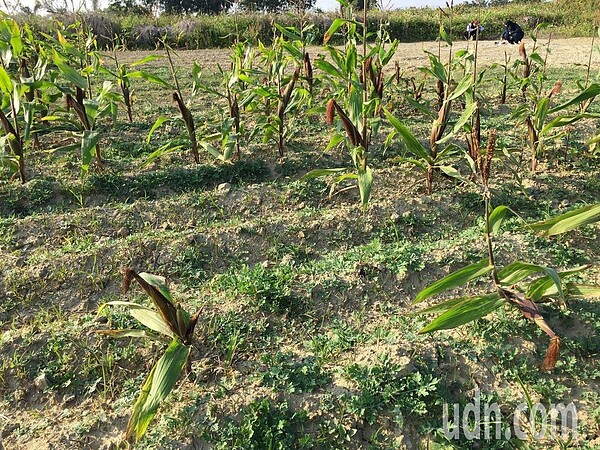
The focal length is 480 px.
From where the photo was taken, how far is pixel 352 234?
3377 mm

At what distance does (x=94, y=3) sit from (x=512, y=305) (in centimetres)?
537

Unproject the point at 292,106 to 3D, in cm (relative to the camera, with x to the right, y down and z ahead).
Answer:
(-7, -109, 439)

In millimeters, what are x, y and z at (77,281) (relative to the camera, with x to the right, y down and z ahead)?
(-1391, 353, 2996)

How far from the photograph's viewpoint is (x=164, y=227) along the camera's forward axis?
3.57 metres

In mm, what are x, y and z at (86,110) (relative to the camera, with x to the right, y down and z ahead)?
(-1727, -926, 3875)

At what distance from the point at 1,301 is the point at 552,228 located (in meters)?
3.15

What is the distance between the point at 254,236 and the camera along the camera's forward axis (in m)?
3.35

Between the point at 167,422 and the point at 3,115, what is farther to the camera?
the point at 3,115

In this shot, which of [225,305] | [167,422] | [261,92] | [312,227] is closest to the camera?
[167,422]

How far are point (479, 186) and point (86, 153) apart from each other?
3058 mm

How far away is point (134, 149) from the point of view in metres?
4.70

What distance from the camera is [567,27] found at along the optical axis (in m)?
17.8

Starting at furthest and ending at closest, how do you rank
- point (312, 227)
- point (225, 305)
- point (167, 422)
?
1. point (312, 227)
2. point (225, 305)
3. point (167, 422)

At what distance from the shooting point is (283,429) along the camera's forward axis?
2.09 metres

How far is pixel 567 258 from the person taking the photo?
300 cm

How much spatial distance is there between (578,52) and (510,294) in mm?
10562

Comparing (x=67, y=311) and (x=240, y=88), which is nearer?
(x=67, y=311)

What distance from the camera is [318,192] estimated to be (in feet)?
12.7

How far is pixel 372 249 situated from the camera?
3.12 m

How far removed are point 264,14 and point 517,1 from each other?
18.7m

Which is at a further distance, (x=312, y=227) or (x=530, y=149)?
(x=530, y=149)

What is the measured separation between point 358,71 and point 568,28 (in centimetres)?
1605
